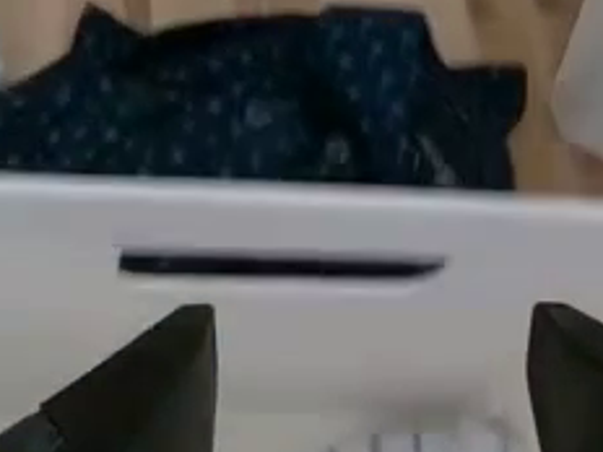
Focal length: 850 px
Guess how far the spot at (230, 263) is from the lens. No need to be exact. approx. 0.21 m
Guess how far the spot at (359, 79) is from the lens. No need to be exact. approx. 0.35 m
Guess how far the spot at (599, 364) is from the lens. No need to be exact. approx. 0.09 m
Guess how far the spot at (16, 149) is from the lens. No need to be exact. approx. 0.32 m
